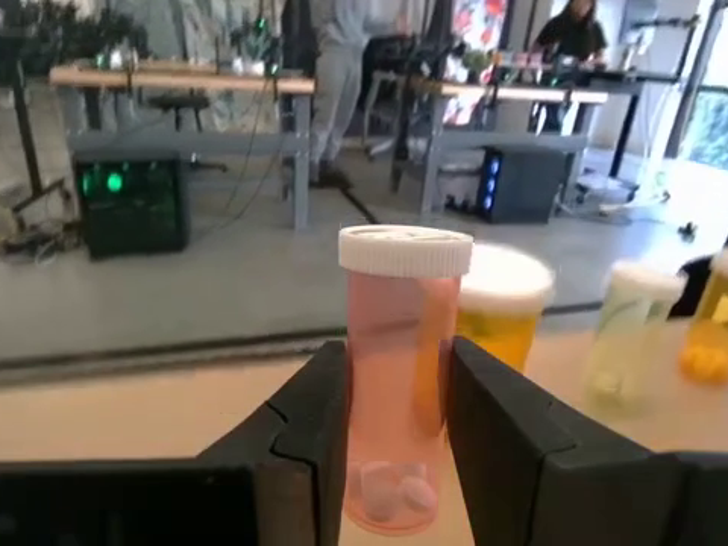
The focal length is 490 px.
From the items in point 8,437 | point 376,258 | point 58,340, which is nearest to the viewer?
point 376,258

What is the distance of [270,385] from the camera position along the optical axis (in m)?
0.21

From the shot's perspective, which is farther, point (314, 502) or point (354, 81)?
point (354, 81)

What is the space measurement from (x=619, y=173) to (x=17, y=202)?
4.31 metres

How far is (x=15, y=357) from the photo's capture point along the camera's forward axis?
1711mm

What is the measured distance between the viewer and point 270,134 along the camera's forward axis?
2721 mm

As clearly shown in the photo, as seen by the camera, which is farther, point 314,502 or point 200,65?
point 200,65

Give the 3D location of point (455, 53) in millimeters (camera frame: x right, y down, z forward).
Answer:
(579, -1394, 3148)

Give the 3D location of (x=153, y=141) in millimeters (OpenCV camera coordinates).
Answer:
(-1092, -680, 2505)

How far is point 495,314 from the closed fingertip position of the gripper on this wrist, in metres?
0.07

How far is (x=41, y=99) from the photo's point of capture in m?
3.24

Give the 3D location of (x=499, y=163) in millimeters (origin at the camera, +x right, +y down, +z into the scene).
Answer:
(846, -690, 3118)

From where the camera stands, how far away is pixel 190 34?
2.85 m

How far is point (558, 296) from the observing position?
235.6 cm

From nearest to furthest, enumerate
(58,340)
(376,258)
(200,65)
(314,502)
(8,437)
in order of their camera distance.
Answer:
1. (314,502)
2. (376,258)
3. (8,437)
4. (58,340)
5. (200,65)

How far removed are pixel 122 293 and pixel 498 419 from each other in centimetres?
236.1

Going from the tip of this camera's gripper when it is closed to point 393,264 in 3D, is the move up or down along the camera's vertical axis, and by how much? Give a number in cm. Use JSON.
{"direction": "up", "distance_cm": 2.2}

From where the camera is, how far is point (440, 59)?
3.22 metres

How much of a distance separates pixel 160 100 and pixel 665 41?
11.228 feet

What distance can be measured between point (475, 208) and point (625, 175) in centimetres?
149.6

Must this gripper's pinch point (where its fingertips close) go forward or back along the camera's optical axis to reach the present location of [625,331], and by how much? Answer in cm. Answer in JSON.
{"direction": "forward", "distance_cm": 9.3}

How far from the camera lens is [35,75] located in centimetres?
278.4

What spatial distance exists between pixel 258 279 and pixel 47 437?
215.5 centimetres

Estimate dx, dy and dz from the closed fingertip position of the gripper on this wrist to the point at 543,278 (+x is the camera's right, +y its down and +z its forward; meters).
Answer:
(0.058, -0.018, 0.068)

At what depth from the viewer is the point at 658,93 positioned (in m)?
3.72

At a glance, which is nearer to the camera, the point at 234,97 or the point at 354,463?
the point at 354,463

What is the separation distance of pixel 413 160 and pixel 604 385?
11.672ft
